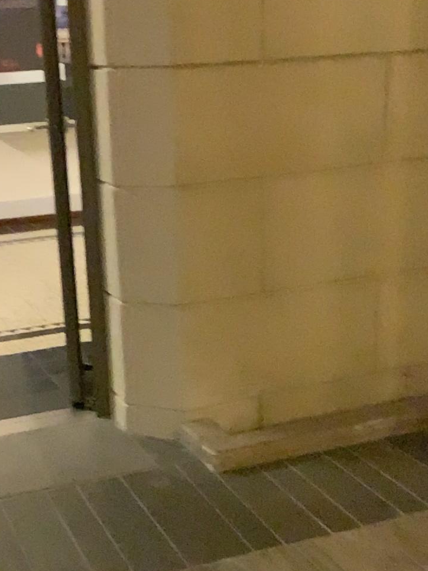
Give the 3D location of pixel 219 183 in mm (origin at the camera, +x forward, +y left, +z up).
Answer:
(3242, -19, 346)

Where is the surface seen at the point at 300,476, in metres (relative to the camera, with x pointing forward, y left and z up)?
(3.11, -0.28, -0.63)

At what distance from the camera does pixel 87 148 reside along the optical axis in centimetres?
337

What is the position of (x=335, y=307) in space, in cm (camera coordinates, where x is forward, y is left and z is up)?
(355, -45, -8)

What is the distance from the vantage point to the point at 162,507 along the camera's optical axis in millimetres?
2897

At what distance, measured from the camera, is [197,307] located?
3311 mm

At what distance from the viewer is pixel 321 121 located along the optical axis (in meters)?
3.35

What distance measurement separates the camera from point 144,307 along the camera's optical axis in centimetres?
332

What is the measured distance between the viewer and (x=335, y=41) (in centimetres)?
329

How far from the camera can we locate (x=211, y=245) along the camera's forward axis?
10.8 feet

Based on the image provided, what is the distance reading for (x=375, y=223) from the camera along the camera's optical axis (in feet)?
11.6

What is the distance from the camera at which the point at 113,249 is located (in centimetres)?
330

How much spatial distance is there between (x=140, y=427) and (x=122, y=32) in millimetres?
1375
